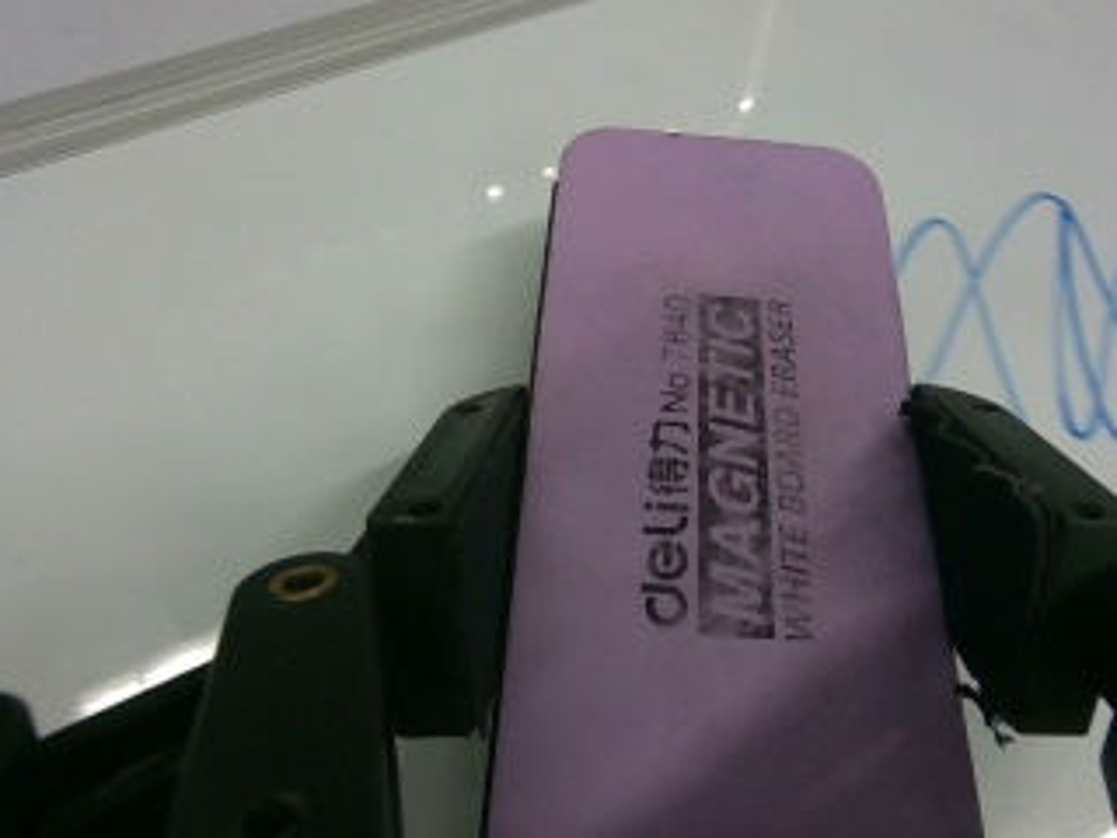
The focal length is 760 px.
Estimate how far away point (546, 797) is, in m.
0.070
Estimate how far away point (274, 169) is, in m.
0.145
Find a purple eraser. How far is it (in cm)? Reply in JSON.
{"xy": [731, 707], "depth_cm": 7.4}
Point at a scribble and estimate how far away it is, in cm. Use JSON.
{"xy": [1094, 333], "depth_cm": 14.6}
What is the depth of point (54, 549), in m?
0.110
